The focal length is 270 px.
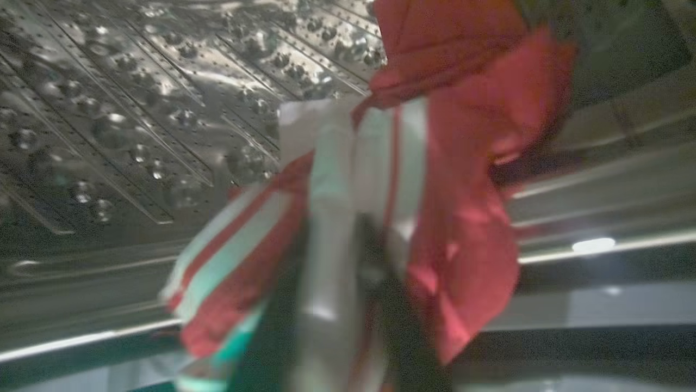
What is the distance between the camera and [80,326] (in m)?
0.13

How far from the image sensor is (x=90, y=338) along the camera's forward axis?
0.13m

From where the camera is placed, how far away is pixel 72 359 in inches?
4.88
